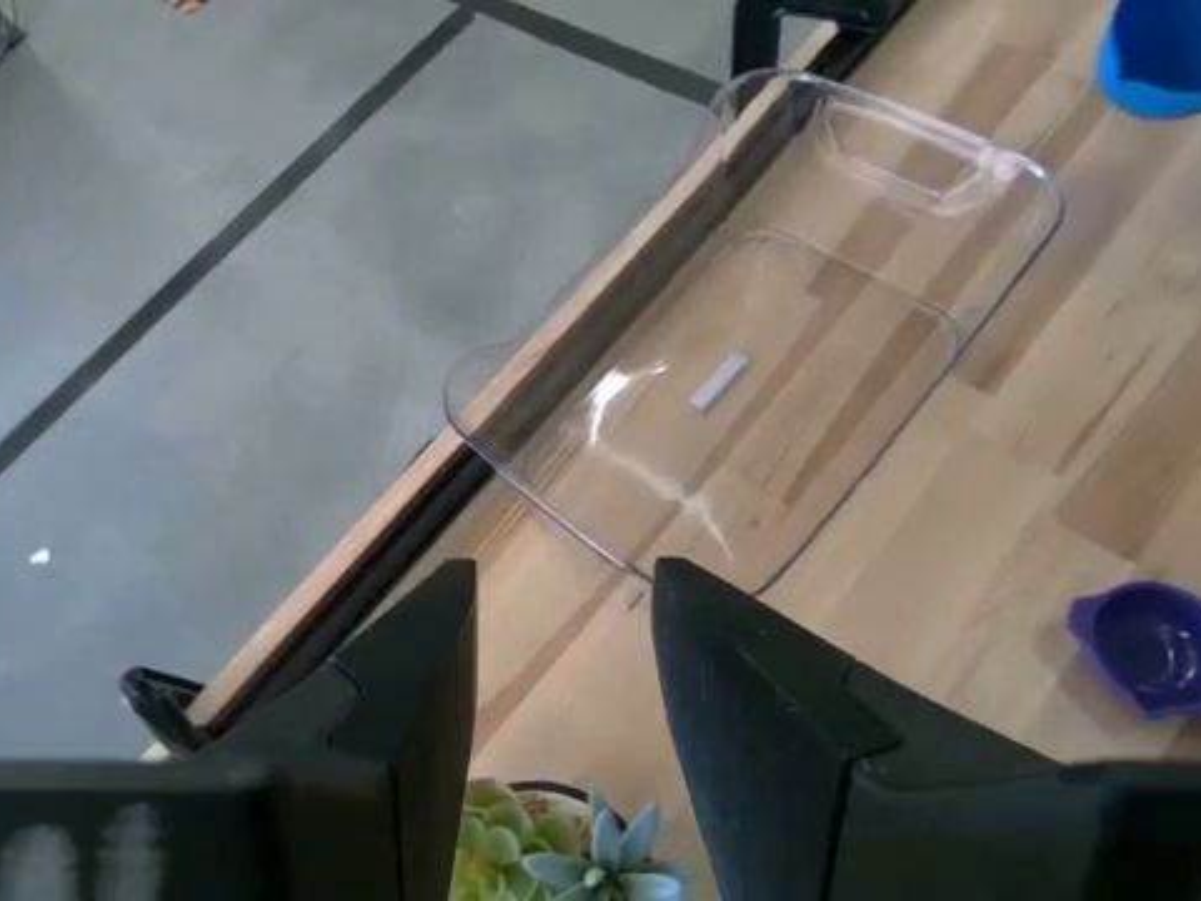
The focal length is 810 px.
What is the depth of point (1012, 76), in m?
0.50
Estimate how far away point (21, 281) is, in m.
2.04
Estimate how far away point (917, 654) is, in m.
0.37
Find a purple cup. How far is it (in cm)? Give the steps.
Position in the image: (1187, 661)
Edge pixels: (1175, 715), (1192, 594)
Span in the image = sqrt((1192 - 1175)**2 + (715 - 594)**2) = 122 px
True span ~ 5.2 cm
Depth = focal length * true span / span in the image = 810 * 5.2 / 122 = 34.5 cm
